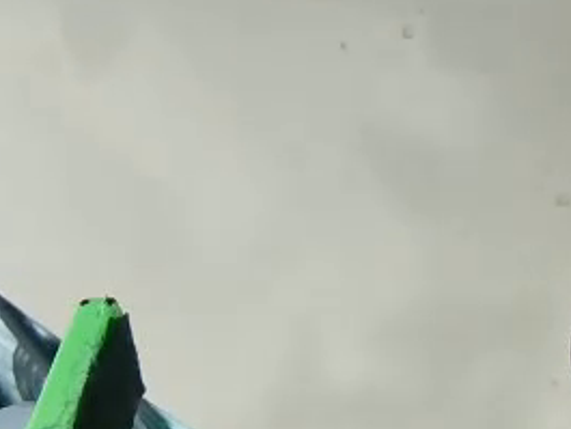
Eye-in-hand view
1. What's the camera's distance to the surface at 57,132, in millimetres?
380 mm
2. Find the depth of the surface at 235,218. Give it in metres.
0.350 m
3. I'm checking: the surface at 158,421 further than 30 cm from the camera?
yep
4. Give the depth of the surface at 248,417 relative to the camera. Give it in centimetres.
42.2 cm
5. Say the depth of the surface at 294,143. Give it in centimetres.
31.3 cm
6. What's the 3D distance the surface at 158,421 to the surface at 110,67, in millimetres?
488 mm
